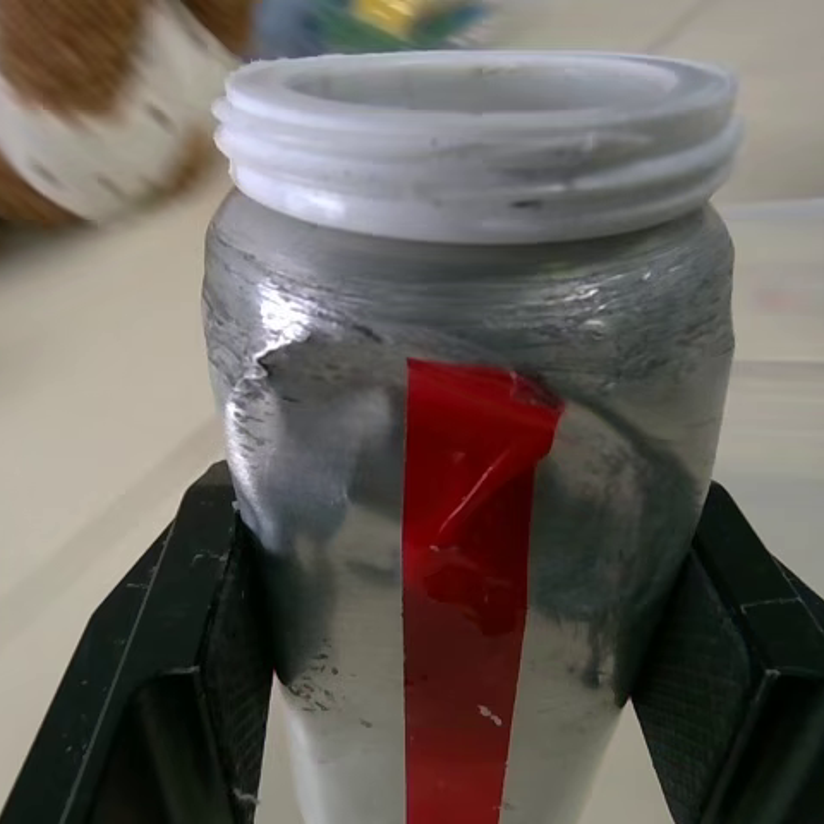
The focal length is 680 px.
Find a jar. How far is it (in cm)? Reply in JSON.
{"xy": [466, 483], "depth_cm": 5.7}
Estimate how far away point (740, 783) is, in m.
0.062
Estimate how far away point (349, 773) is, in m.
0.080
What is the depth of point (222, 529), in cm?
7.0
